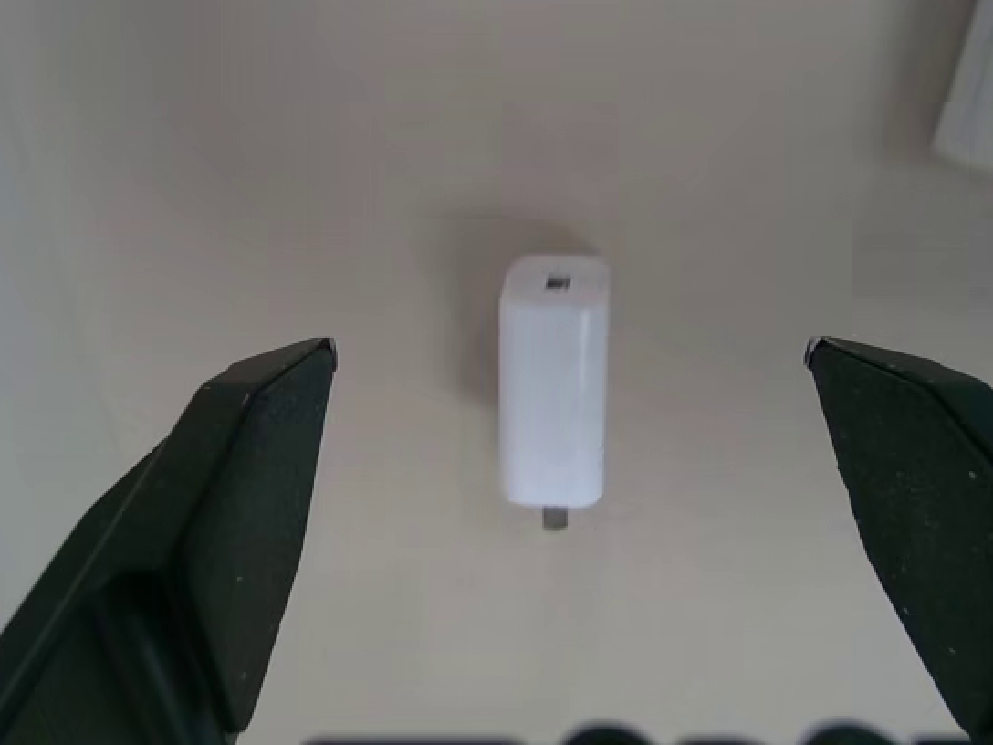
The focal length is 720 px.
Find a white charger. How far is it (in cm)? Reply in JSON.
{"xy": [552, 402], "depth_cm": 15.6}
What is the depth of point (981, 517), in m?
0.067
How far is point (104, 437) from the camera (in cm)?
22.0
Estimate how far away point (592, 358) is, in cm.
15.2
